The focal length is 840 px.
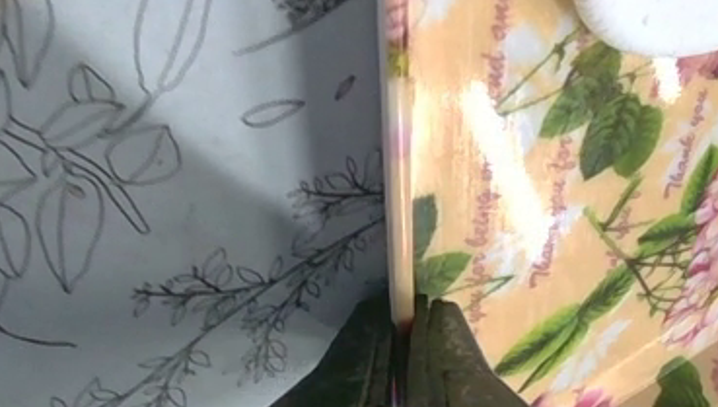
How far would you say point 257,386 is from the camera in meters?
0.145

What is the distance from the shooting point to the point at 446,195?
0.450 feet

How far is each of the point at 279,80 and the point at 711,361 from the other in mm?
174

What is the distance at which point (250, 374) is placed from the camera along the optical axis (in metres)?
0.142

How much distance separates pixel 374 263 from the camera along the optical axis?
0.471 feet

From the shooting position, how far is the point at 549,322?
17.6cm

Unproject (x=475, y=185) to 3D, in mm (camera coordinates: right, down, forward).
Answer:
(20, -3, 140)

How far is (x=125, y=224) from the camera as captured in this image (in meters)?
0.113

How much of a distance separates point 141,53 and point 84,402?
0.181ft

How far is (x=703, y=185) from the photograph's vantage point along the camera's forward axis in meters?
0.181

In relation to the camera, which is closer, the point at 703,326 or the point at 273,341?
the point at 273,341

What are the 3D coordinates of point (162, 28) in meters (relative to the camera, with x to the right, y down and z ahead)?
(-0.023, -0.021, 0.101)

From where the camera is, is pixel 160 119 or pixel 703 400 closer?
pixel 160 119

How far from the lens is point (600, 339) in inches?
7.58

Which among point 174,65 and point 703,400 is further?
point 703,400

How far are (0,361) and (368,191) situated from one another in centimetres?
5.7
